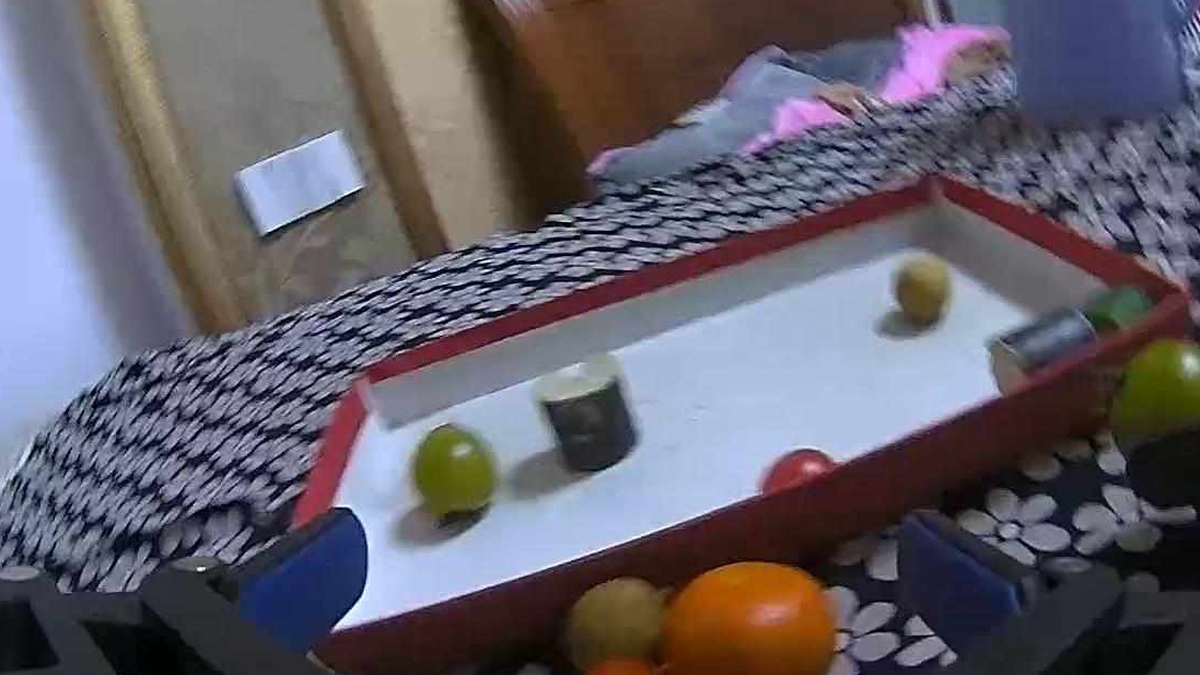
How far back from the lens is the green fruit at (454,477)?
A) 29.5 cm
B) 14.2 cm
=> A
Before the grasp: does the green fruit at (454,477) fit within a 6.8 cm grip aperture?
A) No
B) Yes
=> B
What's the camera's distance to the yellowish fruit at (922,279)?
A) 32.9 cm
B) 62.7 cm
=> A
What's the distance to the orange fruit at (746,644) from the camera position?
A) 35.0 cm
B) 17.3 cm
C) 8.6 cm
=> B
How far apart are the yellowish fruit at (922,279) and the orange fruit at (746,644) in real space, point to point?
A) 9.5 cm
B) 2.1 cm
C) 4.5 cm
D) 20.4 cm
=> D
